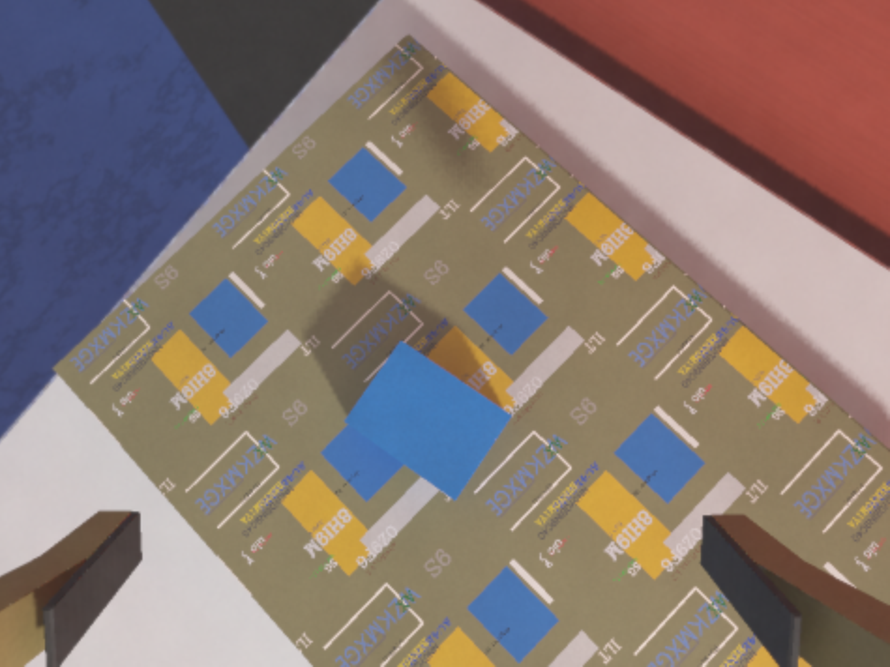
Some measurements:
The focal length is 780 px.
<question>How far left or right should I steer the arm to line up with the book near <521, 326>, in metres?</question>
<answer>right: 0.027 metres</answer>
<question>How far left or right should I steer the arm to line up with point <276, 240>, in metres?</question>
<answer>left: 0.040 metres</answer>
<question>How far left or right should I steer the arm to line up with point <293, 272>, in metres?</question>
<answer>left: 0.035 metres</answer>
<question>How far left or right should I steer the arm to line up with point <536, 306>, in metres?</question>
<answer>right: 0.031 metres</answer>
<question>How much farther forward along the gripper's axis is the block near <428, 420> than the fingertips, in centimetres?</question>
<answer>4.6 centimetres</answer>
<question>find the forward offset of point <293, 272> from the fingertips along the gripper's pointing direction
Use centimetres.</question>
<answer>7.5 centimetres</answer>
